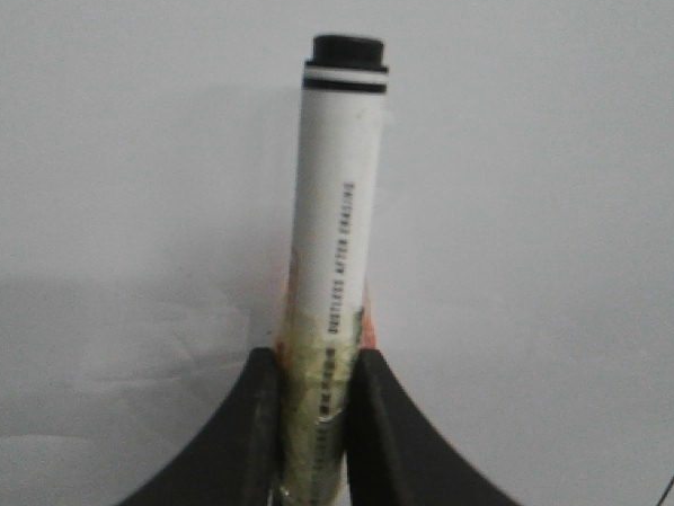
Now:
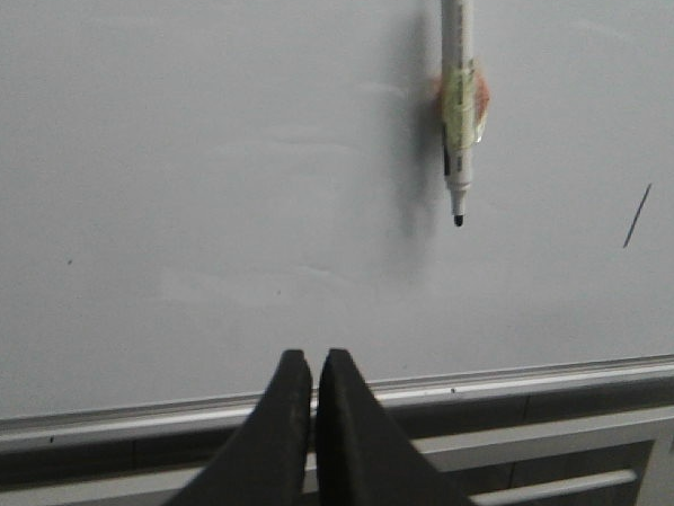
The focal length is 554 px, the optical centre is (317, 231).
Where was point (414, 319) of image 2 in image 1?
out of view
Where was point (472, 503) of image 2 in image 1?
on the gripper
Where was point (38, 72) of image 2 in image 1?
out of view
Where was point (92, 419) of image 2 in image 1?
out of view
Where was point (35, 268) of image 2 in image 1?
out of view
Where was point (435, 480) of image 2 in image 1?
on the gripper
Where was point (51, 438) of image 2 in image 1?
out of view
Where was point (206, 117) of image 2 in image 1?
out of view
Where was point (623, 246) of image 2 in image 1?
out of view
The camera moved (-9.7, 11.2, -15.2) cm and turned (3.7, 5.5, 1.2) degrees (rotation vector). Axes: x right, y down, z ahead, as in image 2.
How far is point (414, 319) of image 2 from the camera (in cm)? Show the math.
In image 1: out of view, so can't triangulate
Estimated depth ≈ 33.5 cm
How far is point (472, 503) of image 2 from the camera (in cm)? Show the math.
In image 1: it moves with the camera, so can't triangulate
Estimated depth ≈ 6.5 cm
